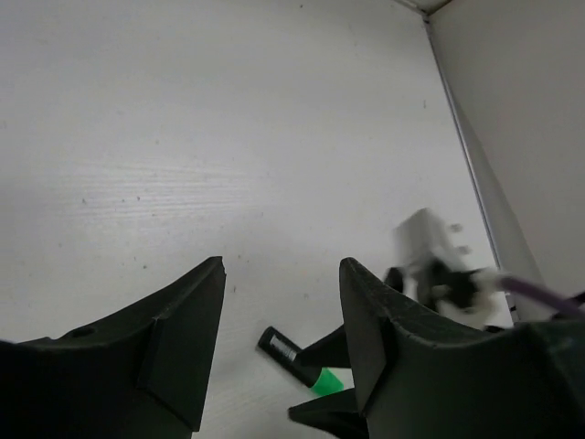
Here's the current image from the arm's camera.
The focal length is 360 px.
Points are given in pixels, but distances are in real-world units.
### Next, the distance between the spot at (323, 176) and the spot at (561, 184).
The direct distance between the spot at (323, 176) and the spot at (561, 184) works out to 515mm.

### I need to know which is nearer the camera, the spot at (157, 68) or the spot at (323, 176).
Looking at the spot at (157, 68) and the spot at (323, 176), the camera sits closer to the spot at (157, 68).

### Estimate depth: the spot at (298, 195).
The spot at (298, 195) sits 434mm from the camera.

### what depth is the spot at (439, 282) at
The z-distance from the camera to the spot at (439, 282) is 185mm.

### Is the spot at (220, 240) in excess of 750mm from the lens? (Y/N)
N

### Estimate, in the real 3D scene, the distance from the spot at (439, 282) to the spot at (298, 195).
A string stretched from the spot at (439, 282) to the spot at (298, 195) would measure 267mm.

